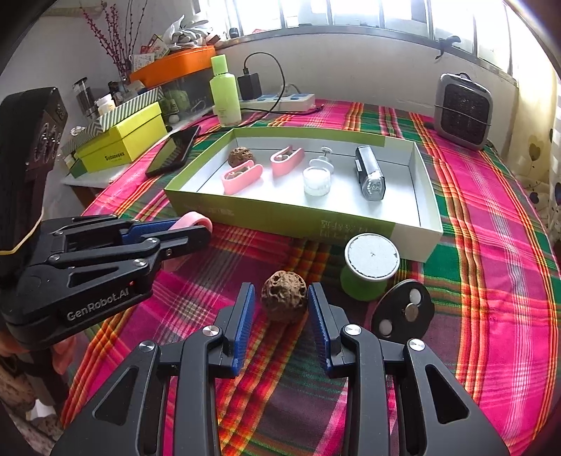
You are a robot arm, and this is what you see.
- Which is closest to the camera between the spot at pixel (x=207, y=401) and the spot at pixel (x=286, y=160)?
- the spot at pixel (x=207, y=401)
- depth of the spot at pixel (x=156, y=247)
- ~106 mm
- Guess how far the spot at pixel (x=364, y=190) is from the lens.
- ~185 mm
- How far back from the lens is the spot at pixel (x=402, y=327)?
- ~99 mm
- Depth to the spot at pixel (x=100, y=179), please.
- ~379 mm
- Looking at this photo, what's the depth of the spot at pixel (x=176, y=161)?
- ~295 mm
